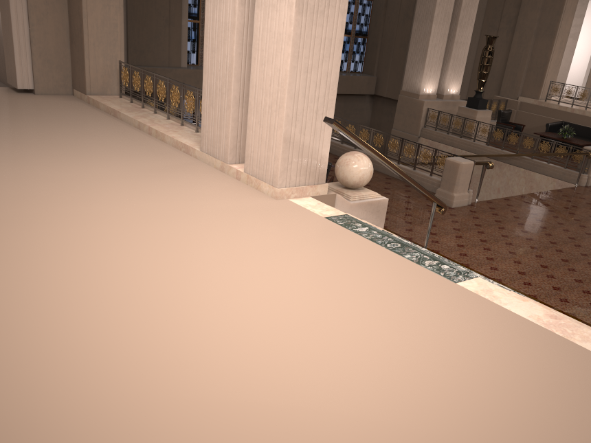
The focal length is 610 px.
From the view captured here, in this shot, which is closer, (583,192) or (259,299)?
(259,299)

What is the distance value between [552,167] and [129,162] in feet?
34.3

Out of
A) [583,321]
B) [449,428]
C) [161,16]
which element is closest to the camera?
[449,428]

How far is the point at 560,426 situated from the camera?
3.33 metres

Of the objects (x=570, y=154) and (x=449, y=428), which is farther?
(x=570, y=154)

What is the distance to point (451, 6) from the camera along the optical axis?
16920 mm

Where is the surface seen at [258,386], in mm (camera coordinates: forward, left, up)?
(3415, 214, -948)

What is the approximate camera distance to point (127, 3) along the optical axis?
18504mm

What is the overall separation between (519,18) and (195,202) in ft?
55.1

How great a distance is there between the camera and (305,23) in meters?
6.42

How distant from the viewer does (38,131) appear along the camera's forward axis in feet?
28.5

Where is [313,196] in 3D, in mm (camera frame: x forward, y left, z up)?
(7198, -207, 291)

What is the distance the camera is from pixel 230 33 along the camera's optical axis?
725cm

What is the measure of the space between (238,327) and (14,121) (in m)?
6.57

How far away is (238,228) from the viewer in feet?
19.3

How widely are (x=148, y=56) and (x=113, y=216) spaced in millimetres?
14624

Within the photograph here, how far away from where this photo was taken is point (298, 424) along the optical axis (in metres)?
3.11

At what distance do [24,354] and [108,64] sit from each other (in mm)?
8589

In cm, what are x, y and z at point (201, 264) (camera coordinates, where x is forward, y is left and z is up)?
(499, 77, -35)

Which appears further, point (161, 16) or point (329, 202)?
point (161, 16)

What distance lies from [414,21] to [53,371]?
1585cm

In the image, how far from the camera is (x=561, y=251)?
9.29 m

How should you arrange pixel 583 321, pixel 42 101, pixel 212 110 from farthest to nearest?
pixel 42 101 > pixel 212 110 > pixel 583 321
